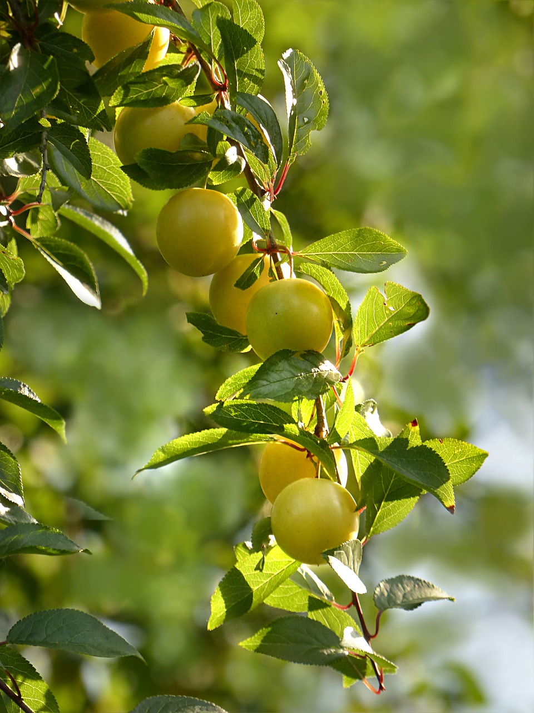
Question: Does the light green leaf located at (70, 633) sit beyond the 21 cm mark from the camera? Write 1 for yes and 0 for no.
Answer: 1

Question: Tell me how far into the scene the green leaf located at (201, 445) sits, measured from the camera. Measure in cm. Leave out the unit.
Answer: 35.4

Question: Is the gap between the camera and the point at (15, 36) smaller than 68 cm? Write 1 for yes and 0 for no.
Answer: 1

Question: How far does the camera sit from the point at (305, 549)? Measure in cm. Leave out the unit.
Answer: 33.8

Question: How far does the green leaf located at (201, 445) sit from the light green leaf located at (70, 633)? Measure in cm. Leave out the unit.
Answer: 7.7

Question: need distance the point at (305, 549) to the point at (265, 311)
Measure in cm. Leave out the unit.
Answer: 8.2

